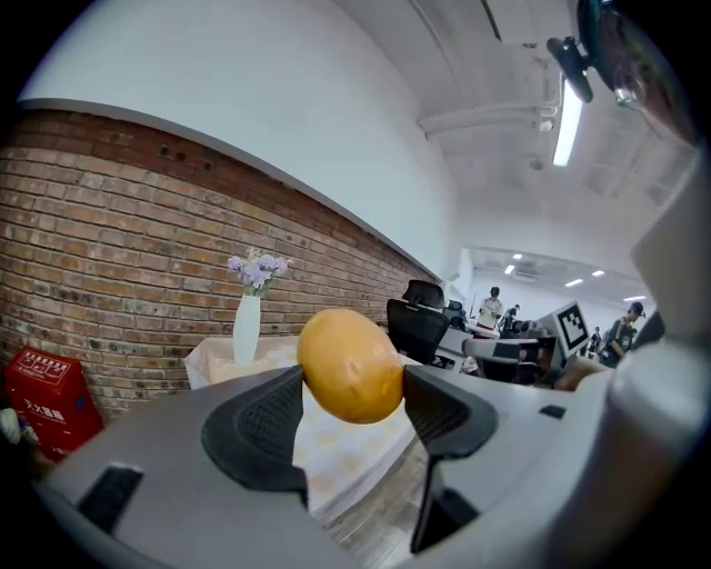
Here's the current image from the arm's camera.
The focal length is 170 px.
In this picture, how far from the camera is the surface at 470,291 (feet)?
17.9 feet
Camera distance of the fruit (feet)? If it isn't there, say none.
0.3 feet
